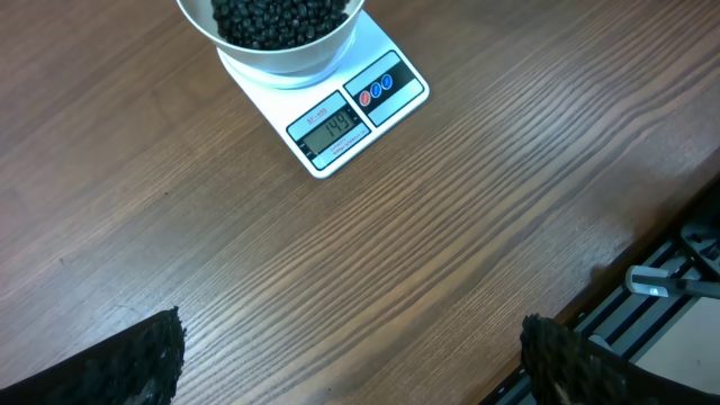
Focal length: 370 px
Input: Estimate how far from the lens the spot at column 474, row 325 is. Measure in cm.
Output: 35.5 centimeters
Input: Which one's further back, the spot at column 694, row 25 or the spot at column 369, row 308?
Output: the spot at column 694, row 25
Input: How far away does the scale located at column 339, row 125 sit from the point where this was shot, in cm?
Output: 36.6 centimeters
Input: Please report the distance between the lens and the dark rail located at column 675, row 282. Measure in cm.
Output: 34.3 centimeters
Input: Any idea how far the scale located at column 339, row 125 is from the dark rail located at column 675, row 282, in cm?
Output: 35.6 centimeters
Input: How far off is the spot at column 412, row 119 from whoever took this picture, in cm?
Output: 38.8 centimeters
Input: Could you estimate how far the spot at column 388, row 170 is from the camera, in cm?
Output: 37.8 centimeters
